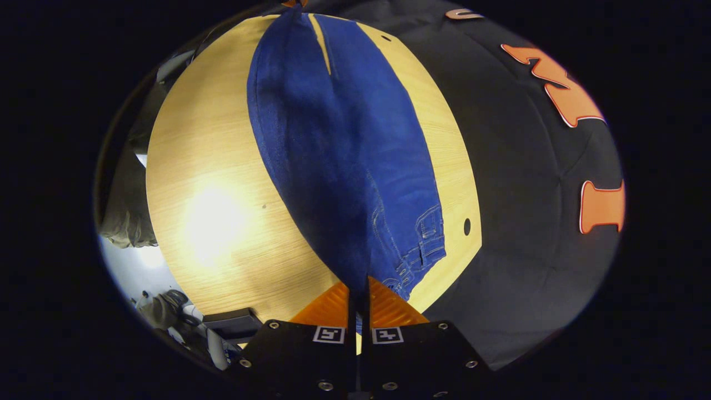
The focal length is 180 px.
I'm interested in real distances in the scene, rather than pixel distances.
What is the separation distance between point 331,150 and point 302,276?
173 millimetres

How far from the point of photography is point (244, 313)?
134 mm

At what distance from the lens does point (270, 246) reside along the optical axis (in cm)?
17.3

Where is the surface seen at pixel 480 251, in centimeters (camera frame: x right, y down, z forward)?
(45.9, 19.7, 52.3)

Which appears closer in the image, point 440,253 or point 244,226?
point 244,226

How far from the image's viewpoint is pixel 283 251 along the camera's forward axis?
0.180 m

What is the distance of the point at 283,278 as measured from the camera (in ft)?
0.576

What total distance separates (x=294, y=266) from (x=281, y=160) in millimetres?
135

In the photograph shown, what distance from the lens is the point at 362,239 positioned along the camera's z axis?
0.213 meters

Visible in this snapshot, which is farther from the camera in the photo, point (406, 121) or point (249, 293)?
point (406, 121)

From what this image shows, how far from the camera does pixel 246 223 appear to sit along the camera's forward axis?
161 mm

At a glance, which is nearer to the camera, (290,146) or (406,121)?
(290,146)

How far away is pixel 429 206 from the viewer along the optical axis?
306 millimetres

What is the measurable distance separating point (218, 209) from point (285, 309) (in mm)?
152

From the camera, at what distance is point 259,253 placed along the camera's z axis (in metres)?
0.165

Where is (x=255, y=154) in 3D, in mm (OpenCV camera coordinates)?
(-110, -63, 166)

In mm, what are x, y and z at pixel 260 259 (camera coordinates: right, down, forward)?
(-104, 68, 165)

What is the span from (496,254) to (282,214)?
0.694m

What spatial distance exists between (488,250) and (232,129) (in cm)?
78.5

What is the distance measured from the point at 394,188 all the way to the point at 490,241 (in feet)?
1.765

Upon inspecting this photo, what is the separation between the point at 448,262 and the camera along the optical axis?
383 millimetres
